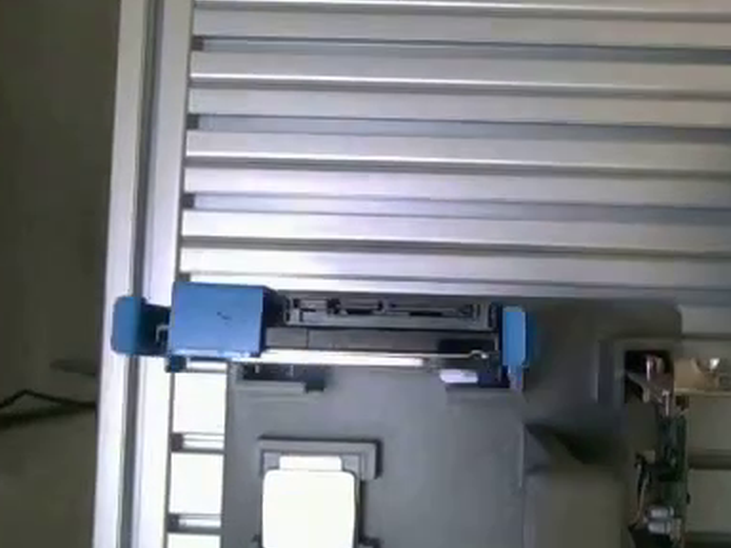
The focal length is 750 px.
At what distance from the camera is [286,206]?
38.6 centimetres

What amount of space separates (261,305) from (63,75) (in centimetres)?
124.5

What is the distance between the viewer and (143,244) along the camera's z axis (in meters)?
0.394

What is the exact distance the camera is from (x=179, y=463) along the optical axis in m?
0.377

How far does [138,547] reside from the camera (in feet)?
1.241

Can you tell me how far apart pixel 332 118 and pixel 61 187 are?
102.9 cm

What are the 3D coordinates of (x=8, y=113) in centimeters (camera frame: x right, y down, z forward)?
(-58.1, -26.2, 132.5)

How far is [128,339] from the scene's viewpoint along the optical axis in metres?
0.211

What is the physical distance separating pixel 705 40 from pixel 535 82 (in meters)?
0.087

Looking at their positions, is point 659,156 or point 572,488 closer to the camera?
point 572,488

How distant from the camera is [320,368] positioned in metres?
0.358

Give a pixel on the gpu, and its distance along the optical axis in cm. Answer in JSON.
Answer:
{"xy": [665, 491], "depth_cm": 27.4}

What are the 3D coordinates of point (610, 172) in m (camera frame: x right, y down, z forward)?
(0.121, -0.051, 0.363)

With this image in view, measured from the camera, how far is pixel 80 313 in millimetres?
1277

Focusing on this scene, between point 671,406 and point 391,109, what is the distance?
0.654 ft

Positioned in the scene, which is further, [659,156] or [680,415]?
[659,156]

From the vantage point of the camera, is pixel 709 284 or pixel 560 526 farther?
pixel 709 284

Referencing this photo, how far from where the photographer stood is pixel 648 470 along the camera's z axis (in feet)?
0.960
